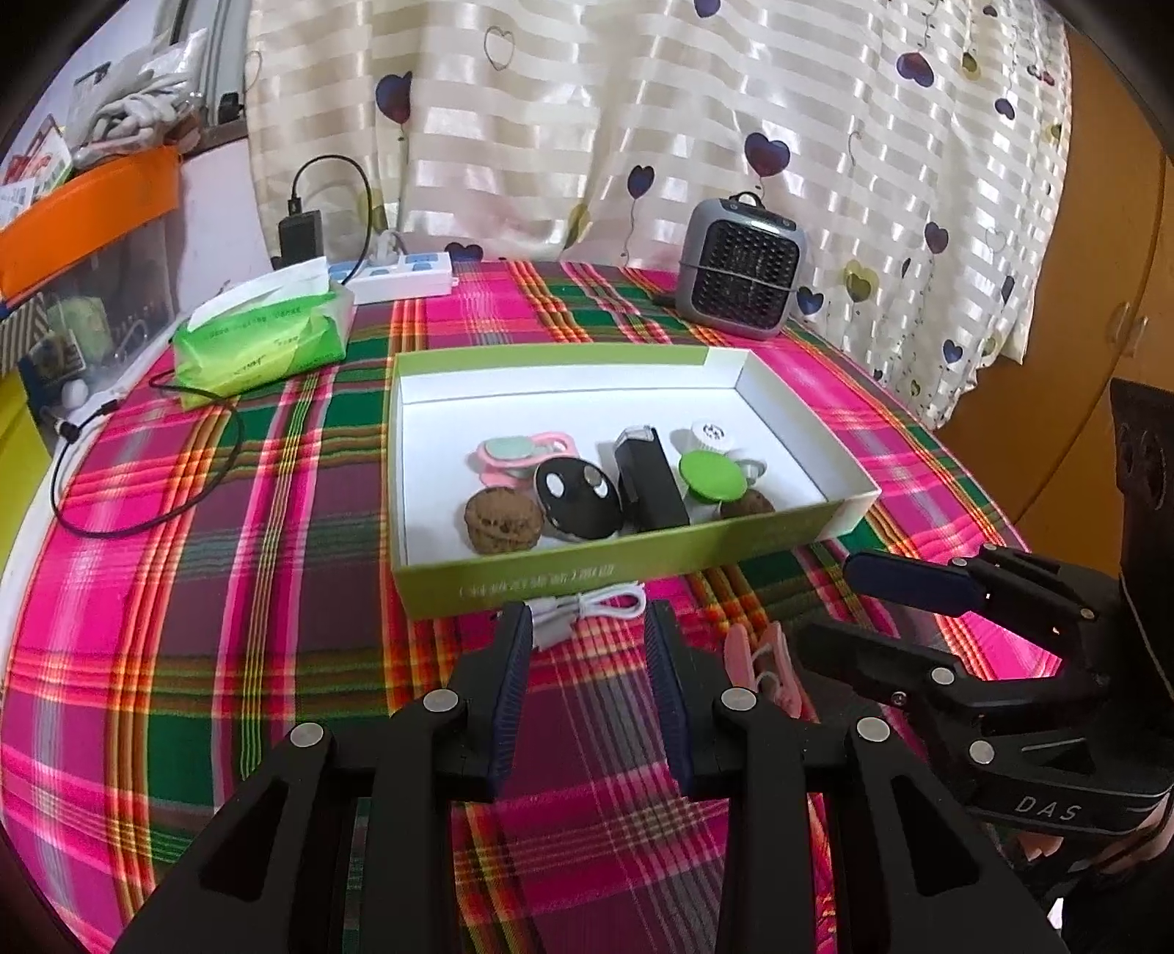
Measure the width of the green round lid at x=711, y=475 from the image. Use millimetres. Roughly is fine. Use a full sentence. Answer: A gripper closing on the green round lid at x=711, y=475 needs an opening of about 34 millimeters.
What depth does the camera see the pink clip at x=499, y=472 at? Use millimetres. Roughly is fine. Use a full sentence. Answer: Seen from the camera, the pink clip at x=499, y=472 lies at a depth of 209 millimeters.
For the green round lid at x=711, y=475 and the box at x=454, y=398, whose distance to the camera is larger? Use a full sentence. Answer: In terms of distance to the camera, between the green round lid at x=711, y=475 and the box at x=454, y=398 the larger belongs to the box.
How far is the box at x=454, y=398 from the pink clip at x=499, y=472? Use millimetres. Roughly is fine. Use a full sentence. Answer: The estimated distance from the pink clip at x=499, y=472 to the box at x=454, y=398 is 80 millimeters.
